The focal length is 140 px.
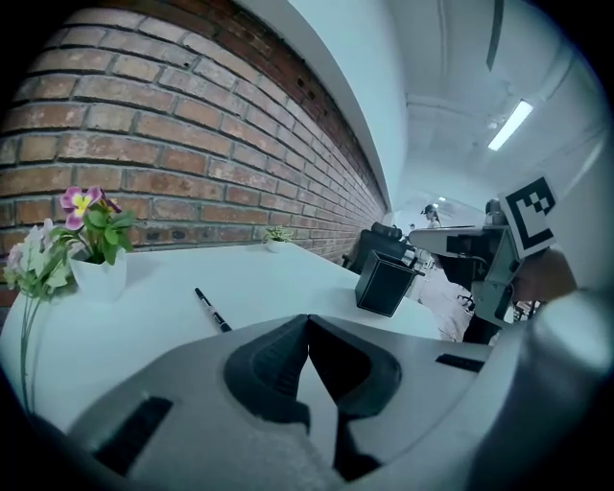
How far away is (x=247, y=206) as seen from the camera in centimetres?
42.8

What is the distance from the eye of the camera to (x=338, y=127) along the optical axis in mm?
625

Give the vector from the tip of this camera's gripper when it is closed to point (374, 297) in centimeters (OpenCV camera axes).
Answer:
(13.6, 6.1, 17.2)

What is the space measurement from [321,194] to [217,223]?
21.18 inches

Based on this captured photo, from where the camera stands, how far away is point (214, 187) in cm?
32.3

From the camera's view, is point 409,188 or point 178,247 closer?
point 178,247

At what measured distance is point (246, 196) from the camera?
408 mm

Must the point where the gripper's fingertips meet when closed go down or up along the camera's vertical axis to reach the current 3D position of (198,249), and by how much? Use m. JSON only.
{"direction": "up", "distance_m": 0.040}

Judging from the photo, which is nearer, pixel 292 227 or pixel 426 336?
pixel 426 336

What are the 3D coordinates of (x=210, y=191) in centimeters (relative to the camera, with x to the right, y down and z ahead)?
(-24.8, -13.8, 31.9)

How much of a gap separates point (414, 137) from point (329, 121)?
10.631 ft

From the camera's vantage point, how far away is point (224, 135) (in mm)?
284

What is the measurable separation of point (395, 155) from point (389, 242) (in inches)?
41.70

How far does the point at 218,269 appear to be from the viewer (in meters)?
0.28

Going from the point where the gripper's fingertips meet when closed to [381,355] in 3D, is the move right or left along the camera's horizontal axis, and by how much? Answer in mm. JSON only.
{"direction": "right", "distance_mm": 26}

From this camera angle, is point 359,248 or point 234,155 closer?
point 234,155

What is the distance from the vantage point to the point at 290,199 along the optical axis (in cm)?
56.8

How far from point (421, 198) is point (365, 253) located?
9.326ft

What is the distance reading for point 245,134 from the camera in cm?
32.5

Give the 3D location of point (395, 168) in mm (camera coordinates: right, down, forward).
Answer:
(1195, -1035, 1640)

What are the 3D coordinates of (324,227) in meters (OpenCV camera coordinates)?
(0.110, -0.107, 0.897)

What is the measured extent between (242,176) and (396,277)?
0.47m

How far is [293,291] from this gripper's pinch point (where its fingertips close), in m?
0.19

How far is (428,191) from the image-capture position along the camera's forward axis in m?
2.47

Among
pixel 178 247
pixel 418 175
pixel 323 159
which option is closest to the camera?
pixel 178 247

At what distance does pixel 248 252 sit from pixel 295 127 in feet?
1.56

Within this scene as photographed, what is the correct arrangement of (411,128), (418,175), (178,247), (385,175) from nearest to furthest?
(178,247) → (385,175) → (411,128) → (418,175)
